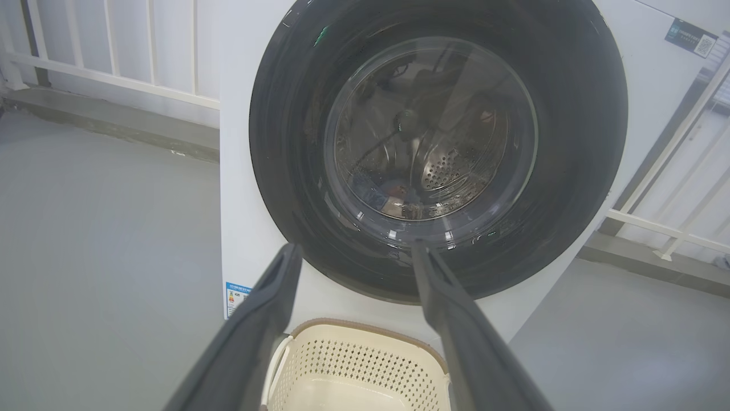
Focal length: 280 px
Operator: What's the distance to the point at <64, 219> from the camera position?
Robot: 27.6 in
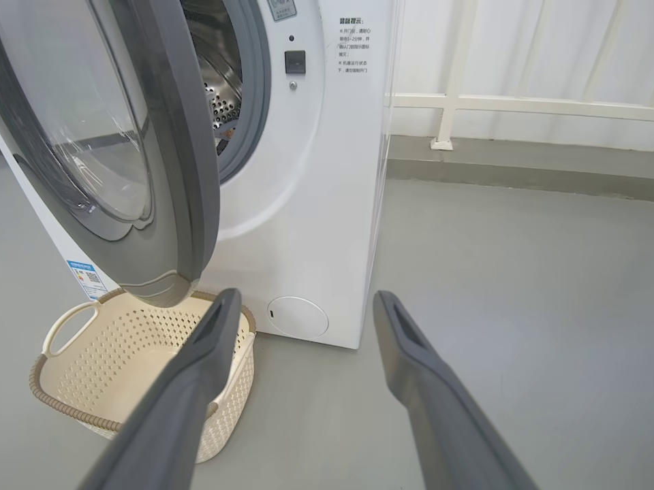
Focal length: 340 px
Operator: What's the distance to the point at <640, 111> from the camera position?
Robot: 39.1 in
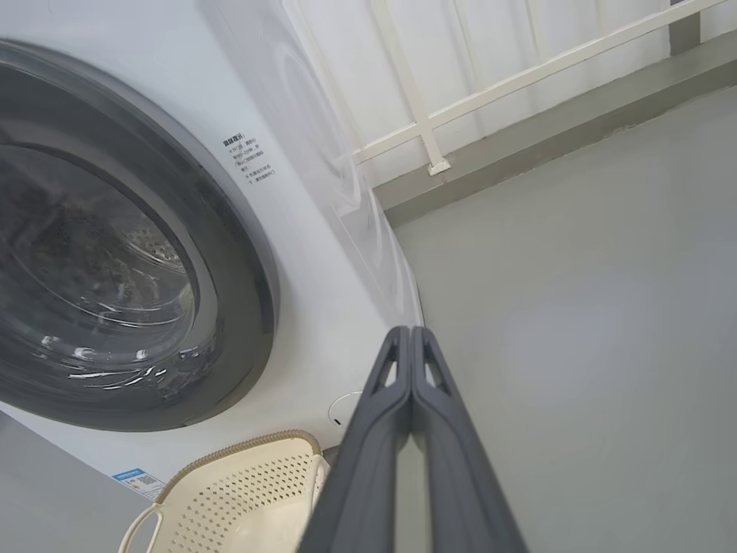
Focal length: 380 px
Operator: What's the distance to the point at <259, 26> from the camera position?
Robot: 16.2 in
